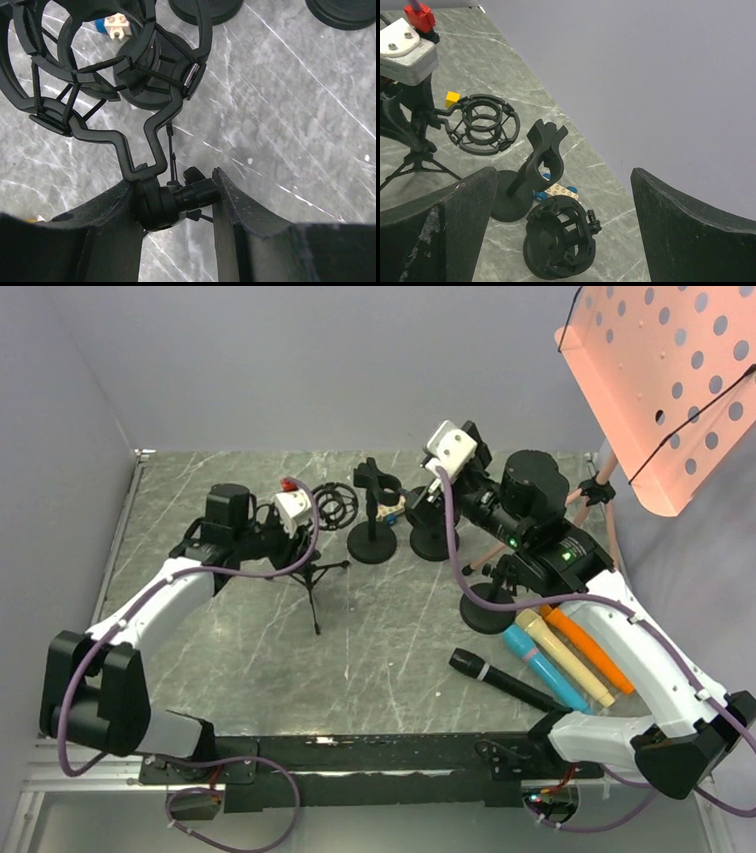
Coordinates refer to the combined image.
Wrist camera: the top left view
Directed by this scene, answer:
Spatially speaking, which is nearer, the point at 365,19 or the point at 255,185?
the point at 255,185

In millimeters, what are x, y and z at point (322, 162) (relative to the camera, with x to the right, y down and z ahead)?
(163, 27, 303)

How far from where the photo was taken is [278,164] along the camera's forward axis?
30.5cm

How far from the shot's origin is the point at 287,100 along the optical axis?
32.3 centimetres

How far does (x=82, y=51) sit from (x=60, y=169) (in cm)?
16.4

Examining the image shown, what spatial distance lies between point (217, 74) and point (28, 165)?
0.869ft

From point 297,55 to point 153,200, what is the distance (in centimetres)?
31.2

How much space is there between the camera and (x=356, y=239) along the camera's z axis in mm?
32

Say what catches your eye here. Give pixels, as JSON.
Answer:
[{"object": "ring cradle", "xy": [90, 59]}]

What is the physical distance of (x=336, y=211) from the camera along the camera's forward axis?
29.0 centimetres

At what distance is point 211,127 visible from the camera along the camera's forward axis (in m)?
0.318

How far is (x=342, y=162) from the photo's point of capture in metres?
0.303

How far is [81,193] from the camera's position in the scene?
30.5 cm

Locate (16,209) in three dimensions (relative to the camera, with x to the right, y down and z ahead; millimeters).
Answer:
(-206, 82, 303)

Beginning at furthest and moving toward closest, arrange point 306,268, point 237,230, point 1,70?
point 1,70, point 237,230, point 306,268

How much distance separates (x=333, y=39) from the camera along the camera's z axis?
342 mm

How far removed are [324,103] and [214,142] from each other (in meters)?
0.150

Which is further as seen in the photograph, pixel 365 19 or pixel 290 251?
pixel 365 19
